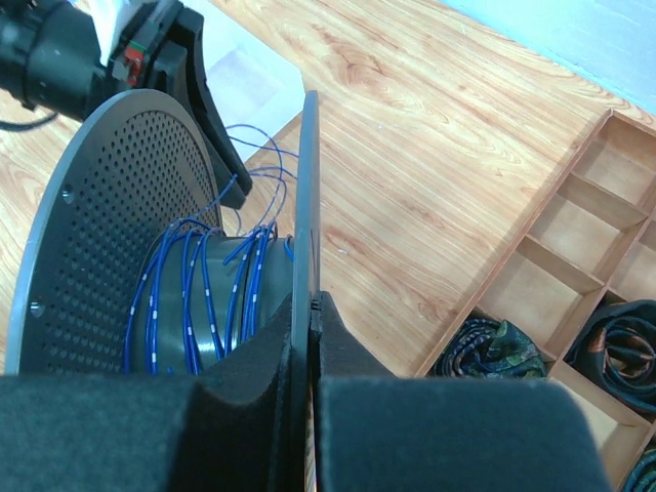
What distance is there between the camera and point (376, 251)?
480 millimetres

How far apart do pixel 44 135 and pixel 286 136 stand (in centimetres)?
33.2

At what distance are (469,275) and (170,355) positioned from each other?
1.215ft

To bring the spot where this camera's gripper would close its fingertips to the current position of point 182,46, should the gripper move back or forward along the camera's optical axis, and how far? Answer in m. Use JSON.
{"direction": "forward", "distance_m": 0.095}

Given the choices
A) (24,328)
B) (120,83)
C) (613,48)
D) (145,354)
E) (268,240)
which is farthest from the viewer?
(613,48)

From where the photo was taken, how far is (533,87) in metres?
0.527

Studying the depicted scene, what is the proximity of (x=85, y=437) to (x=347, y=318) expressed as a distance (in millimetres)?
435

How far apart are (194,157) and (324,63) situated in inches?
17.21

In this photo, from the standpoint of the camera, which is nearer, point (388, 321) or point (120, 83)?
point (120, 83)

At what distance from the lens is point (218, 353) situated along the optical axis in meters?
0.148

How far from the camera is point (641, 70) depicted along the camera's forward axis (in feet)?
1.552

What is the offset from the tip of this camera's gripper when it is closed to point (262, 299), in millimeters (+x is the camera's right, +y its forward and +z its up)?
(-17, 3, 0)

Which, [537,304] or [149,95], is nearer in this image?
[149,95]

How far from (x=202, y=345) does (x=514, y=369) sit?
29.5 centimetres

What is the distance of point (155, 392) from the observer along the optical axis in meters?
0.033

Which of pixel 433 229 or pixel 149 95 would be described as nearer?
pixel 149 95

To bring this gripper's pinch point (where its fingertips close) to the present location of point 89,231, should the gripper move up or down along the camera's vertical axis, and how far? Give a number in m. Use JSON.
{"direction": "up", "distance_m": 0.023}

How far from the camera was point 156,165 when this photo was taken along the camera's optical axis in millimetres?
159

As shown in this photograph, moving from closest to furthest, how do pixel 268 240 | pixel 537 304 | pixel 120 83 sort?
pixel 268 240, pixel 120 83, pixel 537 304

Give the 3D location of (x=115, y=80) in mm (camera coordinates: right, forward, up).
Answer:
(-106, 218, 82)

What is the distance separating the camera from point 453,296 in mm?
455

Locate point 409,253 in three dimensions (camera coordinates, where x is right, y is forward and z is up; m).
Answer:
(0.088, 0.475, -0.008)

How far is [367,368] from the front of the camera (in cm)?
8.2

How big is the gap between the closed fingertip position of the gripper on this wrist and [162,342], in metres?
0.052

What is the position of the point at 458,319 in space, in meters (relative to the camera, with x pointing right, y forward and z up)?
(0.118, 0.398, -0.066)

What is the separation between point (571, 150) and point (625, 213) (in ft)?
0.334

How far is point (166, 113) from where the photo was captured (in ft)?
0.540
